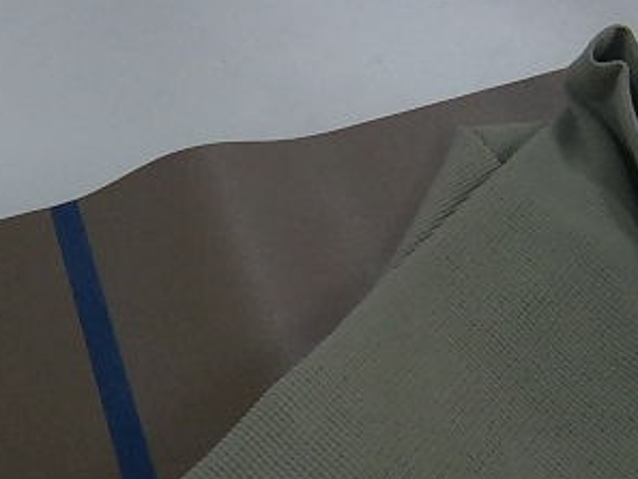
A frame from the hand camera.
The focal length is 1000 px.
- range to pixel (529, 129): 388 mm
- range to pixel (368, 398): 320 mm
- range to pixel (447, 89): 548 mm
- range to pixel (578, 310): 340 mm
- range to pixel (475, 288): 344 mm
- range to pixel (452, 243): 355 mm
